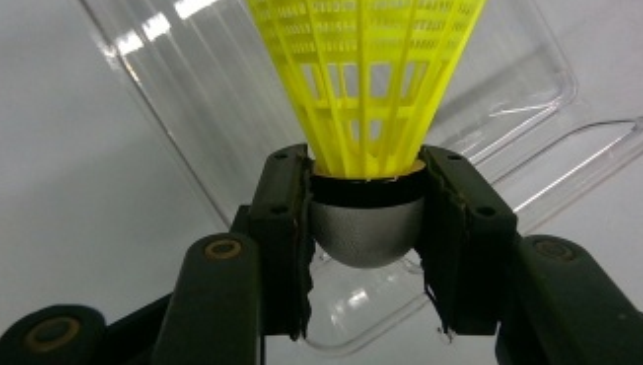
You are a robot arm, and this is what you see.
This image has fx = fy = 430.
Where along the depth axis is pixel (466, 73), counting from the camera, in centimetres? 18.5cm
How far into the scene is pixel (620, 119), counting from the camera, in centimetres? 19.8cm
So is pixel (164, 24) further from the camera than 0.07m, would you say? yes
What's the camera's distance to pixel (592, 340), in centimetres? 5.2cm
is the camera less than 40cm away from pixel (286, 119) yes
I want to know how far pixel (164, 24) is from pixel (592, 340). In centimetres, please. 16.9cm
